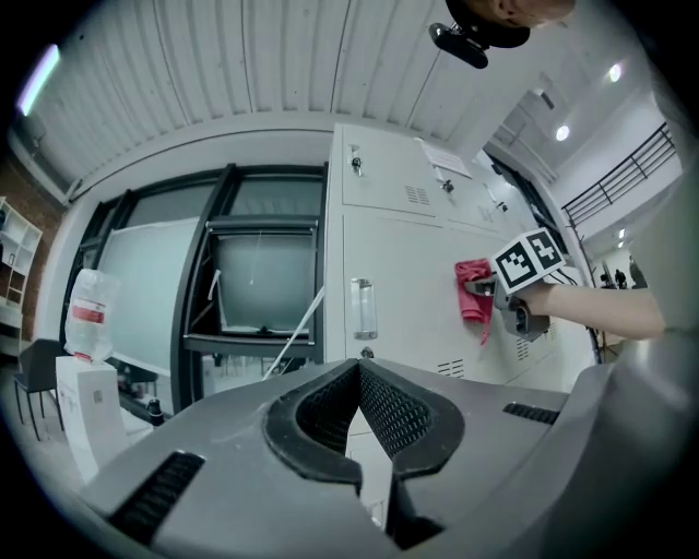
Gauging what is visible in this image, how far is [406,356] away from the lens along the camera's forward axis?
10.58 inches

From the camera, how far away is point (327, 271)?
294mm

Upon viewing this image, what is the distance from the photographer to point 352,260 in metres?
0.310

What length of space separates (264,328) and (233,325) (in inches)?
10.84

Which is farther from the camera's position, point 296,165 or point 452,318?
point 296,165

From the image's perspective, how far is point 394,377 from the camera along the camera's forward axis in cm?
8.2

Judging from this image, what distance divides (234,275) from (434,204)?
1.336m

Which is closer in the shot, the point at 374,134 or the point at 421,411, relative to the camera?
the point at 421,411

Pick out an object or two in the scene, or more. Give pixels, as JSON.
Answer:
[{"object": "water jug", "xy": [87, 318]}, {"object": "white machine", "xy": [84, 406]}, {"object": "ribbed ceiling", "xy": [217, 66]}]

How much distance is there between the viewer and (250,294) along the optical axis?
3.670 ft

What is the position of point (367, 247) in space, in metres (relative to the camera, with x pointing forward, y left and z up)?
(0.326, -0.027, 0.061)

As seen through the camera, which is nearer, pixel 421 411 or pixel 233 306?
pixel 421 411

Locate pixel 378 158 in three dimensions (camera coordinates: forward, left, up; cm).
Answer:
(44.1, -7.6, 36.7)

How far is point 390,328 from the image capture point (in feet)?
0.922

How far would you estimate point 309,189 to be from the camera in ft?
4.748

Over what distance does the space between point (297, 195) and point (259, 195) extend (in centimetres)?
37.2

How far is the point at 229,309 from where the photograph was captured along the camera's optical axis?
3.573 feet

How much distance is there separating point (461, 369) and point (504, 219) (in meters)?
0.590
